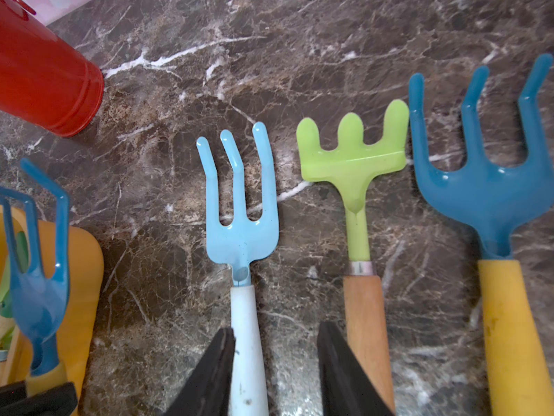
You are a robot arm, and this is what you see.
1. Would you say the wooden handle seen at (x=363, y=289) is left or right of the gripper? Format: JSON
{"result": "right"}
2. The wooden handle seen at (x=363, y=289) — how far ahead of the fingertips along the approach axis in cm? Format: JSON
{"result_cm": 4.4}
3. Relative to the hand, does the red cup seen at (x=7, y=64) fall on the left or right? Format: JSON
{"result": "left"}
